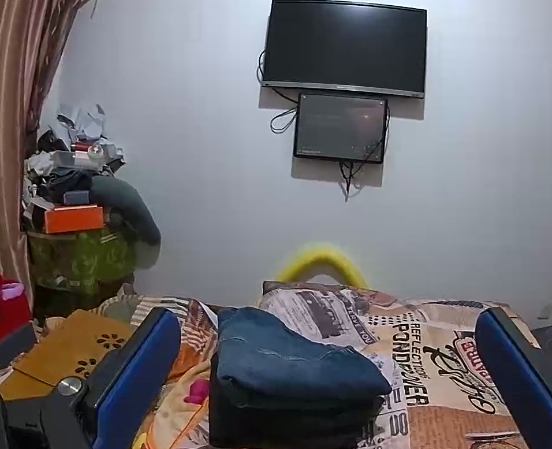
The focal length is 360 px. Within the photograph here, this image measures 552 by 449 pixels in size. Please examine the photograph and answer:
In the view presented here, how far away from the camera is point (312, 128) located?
149.2cm

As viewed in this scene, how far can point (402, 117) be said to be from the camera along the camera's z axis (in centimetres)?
147.9

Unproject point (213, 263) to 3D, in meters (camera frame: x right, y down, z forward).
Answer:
(-0.320, 0.196, 1.782)

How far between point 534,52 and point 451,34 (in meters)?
0.474

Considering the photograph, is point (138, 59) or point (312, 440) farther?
point (138, 59)

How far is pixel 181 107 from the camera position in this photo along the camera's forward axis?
1.670m

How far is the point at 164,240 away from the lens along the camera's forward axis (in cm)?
181.0

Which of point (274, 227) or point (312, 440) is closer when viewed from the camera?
point (312, 440)

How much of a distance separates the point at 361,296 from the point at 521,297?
119.5cm

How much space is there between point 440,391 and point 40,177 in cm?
188.8

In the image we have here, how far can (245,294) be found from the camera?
70.10 inches

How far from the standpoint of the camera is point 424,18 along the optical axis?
4.301 ft

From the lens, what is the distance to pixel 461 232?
1523 millimetres

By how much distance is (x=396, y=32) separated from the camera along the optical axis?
4.428ft

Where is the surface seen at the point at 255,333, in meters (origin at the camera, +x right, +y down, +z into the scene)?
(-0.039, 0.189, 0.601)

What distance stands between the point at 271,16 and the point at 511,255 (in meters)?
1.658

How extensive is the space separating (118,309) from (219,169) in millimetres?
840

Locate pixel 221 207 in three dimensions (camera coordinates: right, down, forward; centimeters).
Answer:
(-26.7, -8.3, 172.0)

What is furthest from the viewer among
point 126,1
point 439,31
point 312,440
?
point 126,1

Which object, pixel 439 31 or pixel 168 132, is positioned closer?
pixel 439 31

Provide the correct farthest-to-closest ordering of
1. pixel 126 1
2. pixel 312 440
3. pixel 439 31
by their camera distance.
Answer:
pixel 126 1, pixel 439 31, pixel 312 440

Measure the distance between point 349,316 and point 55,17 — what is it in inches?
82.67

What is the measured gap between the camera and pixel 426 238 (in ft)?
5.124
